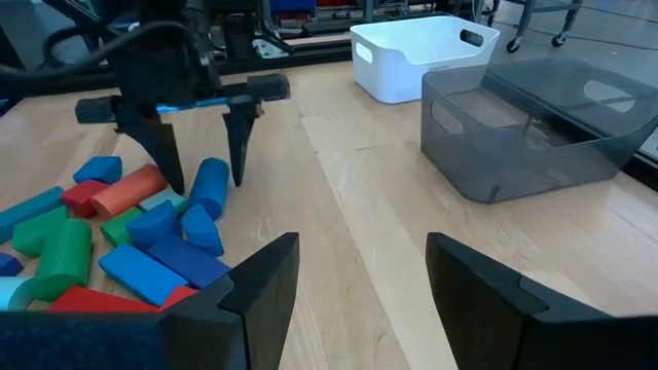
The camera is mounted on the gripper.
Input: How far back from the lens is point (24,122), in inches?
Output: 18.4 in
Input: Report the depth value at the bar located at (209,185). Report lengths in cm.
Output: 30.2 cm
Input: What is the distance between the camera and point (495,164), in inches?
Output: 11.1 in
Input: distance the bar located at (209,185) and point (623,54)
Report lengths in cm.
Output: 406.2 cm
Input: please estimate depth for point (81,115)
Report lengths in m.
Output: 0.279 m
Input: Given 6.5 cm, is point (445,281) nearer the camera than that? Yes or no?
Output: no
